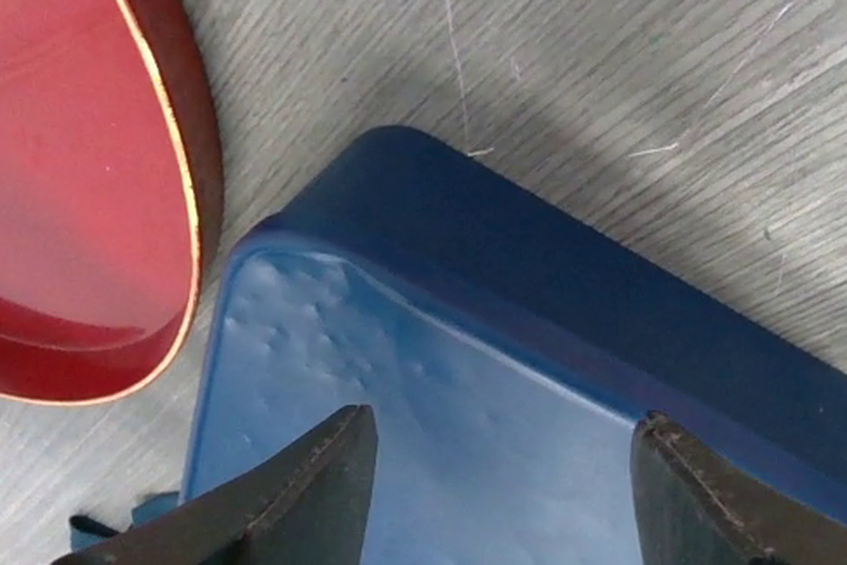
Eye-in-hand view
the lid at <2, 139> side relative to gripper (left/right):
left
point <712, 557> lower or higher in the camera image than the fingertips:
lower
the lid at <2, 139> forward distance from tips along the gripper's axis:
13 cm
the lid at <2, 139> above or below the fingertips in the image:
above
